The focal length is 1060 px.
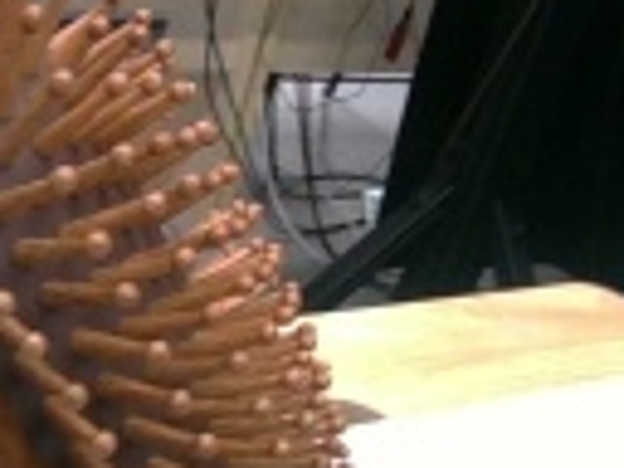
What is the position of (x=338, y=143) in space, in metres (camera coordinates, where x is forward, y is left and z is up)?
(2.059, -0.041, 0.172)

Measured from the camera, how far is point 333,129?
207.2 centimetres

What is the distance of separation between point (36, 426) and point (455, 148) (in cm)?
139.9

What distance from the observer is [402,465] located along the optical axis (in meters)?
0.427

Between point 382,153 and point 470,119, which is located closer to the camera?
point 470,119

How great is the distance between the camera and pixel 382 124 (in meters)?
2.130

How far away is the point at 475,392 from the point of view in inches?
20.16

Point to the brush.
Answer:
(80, 392)

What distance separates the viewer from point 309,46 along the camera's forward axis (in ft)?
5.511

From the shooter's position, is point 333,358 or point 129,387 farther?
point 333,358

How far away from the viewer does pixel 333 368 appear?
495 mm

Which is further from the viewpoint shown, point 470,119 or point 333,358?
point 470,119

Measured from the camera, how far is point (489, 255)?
152.9cm

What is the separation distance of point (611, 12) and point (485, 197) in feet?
0.918

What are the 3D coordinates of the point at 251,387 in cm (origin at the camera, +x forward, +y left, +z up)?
(14.6, 0.9, -2.1)

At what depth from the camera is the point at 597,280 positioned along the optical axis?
1.625 meters

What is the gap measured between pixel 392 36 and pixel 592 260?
0.455 meters

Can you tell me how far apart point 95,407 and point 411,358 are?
404mm
